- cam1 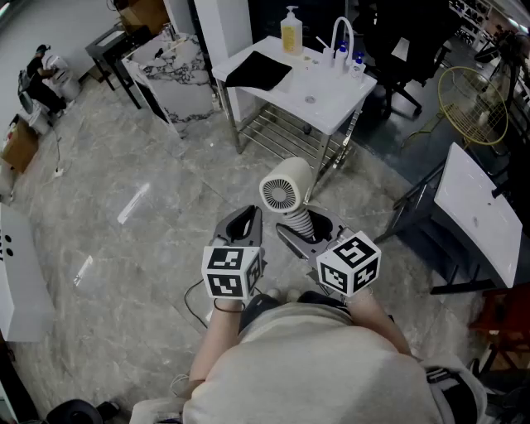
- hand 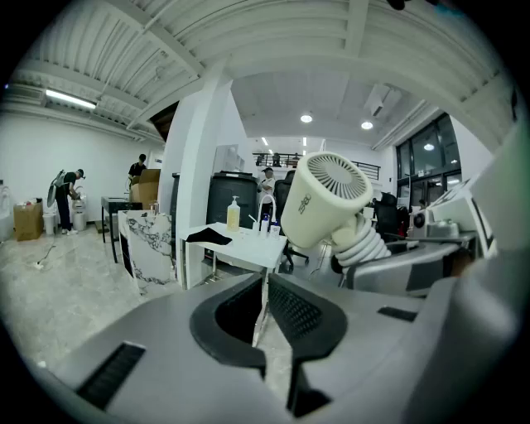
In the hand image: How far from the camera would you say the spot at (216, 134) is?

1.23 m

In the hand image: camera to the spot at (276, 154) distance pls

6.58 m

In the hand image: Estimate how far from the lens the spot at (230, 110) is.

2.61 m

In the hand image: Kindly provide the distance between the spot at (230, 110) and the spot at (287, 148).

4.56 m

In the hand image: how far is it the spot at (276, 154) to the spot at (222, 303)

7.32 m

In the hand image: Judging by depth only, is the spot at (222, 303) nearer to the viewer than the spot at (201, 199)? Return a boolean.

true

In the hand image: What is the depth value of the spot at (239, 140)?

3.23 m

